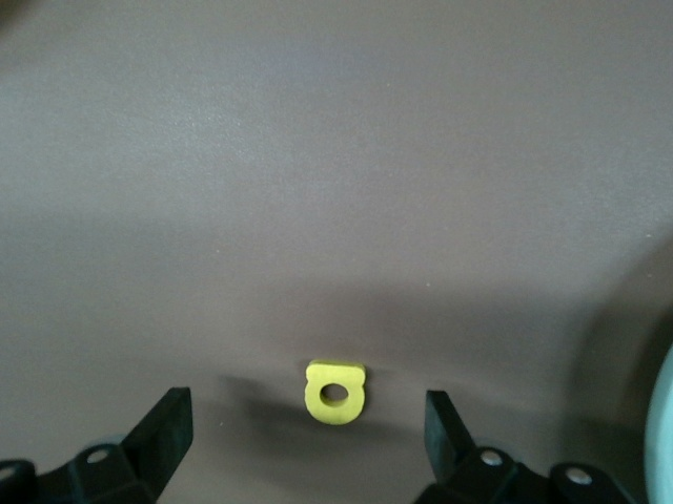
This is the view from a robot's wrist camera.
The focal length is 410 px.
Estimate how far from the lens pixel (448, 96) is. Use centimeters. Approximately 16.2 centimeters
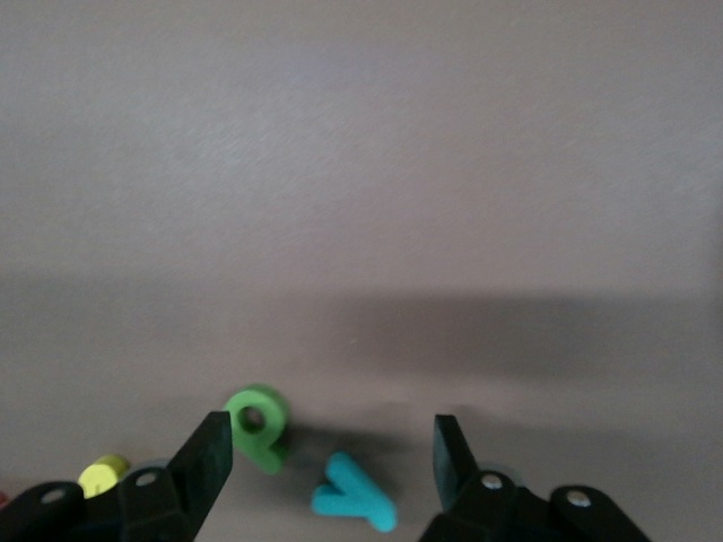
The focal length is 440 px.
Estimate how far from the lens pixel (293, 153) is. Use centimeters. Approximately 16.4 centimeters
